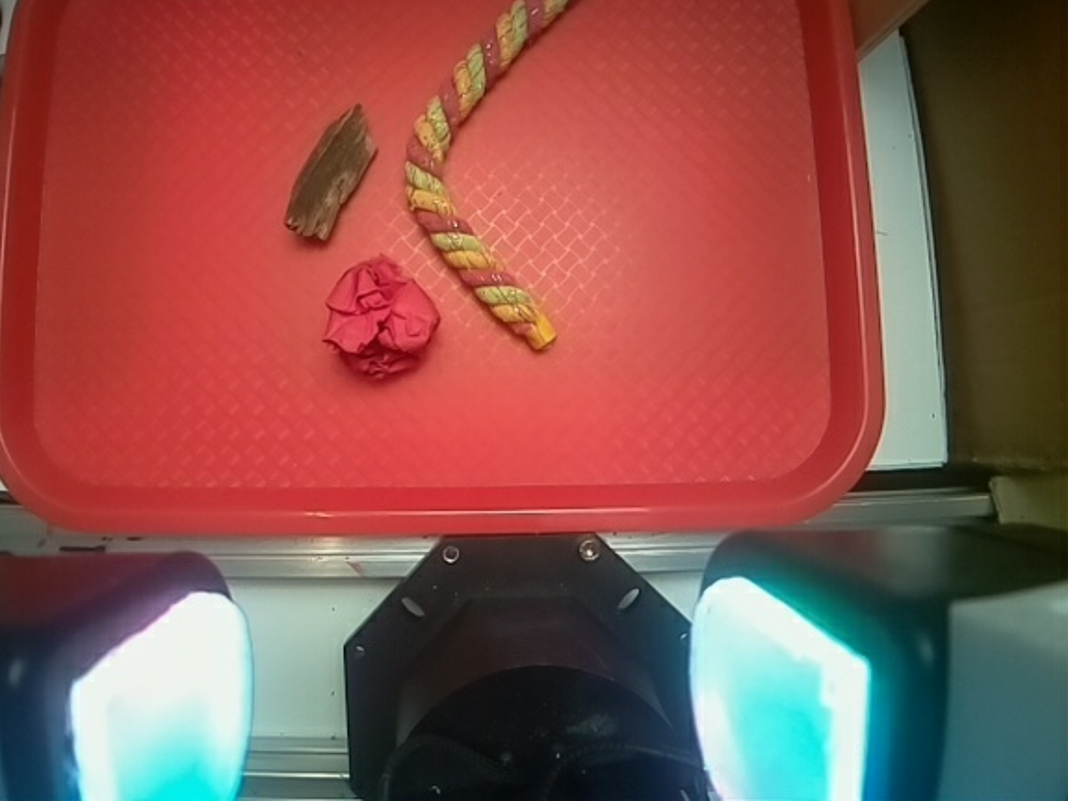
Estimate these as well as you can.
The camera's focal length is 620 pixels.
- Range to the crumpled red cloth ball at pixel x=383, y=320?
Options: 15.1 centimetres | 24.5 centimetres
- 24.5 centimetres
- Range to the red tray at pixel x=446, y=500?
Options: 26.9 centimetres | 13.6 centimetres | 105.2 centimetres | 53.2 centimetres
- 26.9 centimetres
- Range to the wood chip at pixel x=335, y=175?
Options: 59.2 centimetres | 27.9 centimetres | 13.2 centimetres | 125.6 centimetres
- 27.9 centimetres
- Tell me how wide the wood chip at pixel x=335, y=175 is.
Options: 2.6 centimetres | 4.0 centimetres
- 2.6 centimetres
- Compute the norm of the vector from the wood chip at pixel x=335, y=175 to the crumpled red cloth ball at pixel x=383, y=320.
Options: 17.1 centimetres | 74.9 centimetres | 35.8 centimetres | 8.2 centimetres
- 8.2 centimetres
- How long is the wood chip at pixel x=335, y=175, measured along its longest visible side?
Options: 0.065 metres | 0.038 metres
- 0.065 metres
